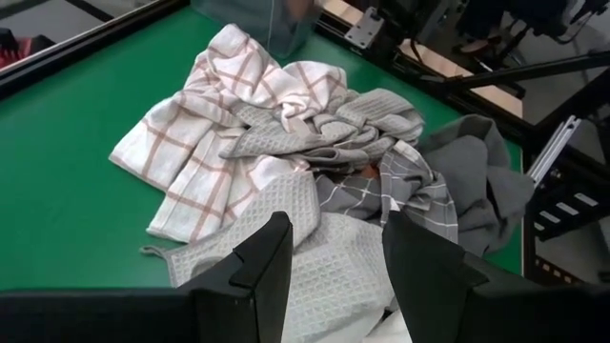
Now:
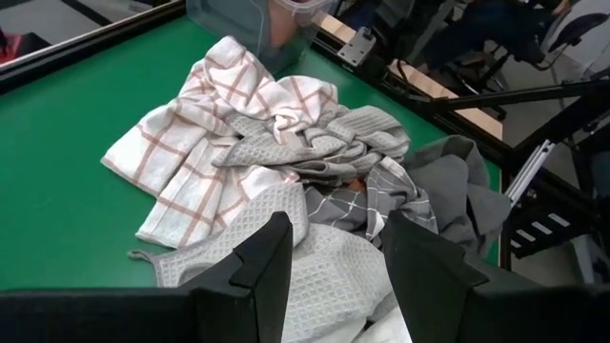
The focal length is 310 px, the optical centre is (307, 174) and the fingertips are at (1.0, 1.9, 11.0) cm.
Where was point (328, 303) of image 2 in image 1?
[343, 294]
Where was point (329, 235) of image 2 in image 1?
[342, 224]
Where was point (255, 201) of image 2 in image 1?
[265, 192]
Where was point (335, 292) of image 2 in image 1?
[349, 283]
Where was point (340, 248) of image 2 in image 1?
[354, 237]
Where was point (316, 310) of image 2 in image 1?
[331, 301]
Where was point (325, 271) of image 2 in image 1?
[339, 261]
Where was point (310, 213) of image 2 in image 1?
[321, 202]
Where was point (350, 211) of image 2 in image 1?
[363, 198]
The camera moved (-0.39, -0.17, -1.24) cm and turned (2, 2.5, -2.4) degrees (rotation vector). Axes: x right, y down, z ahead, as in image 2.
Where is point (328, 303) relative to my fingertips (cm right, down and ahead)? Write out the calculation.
Same point in image 1: (343, 294)
Lens distortion: small
Without the rotation = (343, 294) rotated by (-2, -2.5, 2.4) degrees = (324, 307)
Shift in x = 324 - 328 = -4 px, too small to triangulate
Depth ≈ 27.9 cm
Right of the camera = (x - centre x) × depth / focal length = (328 - 307) × 27.9 / 310 = 1.9 cm
Down from the camera = (y - centre y) × depth / focal length = (303 - 174) × 27.9 / 310 = 11.6 cm
Offset = (right, down, depth) - fingertips = (1.9, 11.6, 27.9) - (1.0, 1.9, 11.0) = (0.9, 9.7, 16.9) cm
Would the fingertips close on that exact spot? no
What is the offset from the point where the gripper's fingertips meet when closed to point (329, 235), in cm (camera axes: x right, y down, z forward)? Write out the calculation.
Same point in image 1: (342, 224)
Lens distortion: small
Without the rotation = (342, 224) rotated by (-2, -2.5, 2.4) degrees = (326, 236)
Shift in x = 326 - 329 = -3 px, too small to triangulate
Depth ≈ 32.6 cm
Right of the camera = (x - centre x) × depth / focal length = (329 - 307) × 32.6 / 310 = 2.3 cm
Down from the camera = (y - centre y) × depth / focal length = (235 - 174) × 32.6 / 310 = 6.4 cm
Offset = (right, down, depth) - fingertips = (2.3, 6.4, 32.6) - (1.0, 1.9, 11.0) = (1.3, 4.5, 21.6) cm
Would the fingertips close on that exact spot? no
